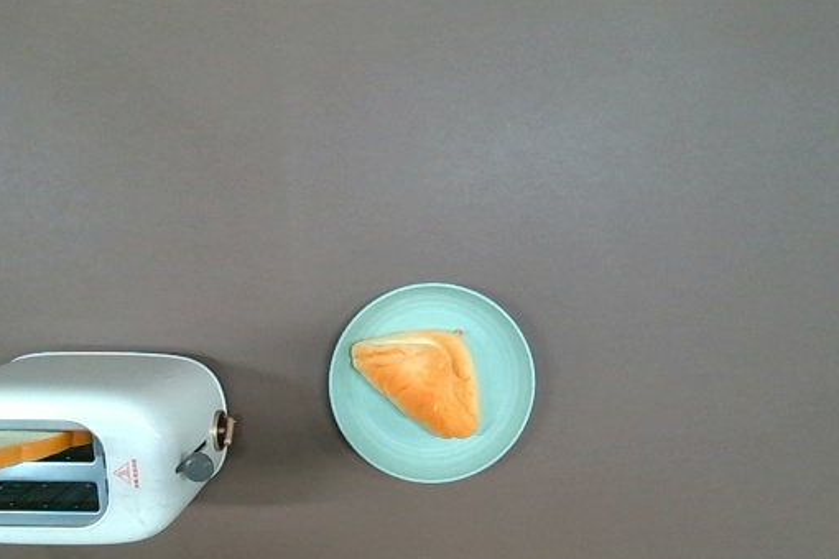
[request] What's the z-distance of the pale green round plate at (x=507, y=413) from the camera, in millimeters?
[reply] roughly 633 mm
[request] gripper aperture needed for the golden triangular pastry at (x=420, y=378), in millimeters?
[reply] roughly 98 mm
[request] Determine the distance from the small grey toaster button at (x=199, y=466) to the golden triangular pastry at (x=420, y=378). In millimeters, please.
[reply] roughly 210 mm
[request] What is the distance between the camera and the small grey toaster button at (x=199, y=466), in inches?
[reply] roughly 19.8 in
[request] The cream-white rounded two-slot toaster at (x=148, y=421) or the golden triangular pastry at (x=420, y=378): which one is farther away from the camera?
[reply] the golden triangular pastry
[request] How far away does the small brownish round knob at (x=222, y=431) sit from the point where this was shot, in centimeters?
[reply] roughly 60.8 cm
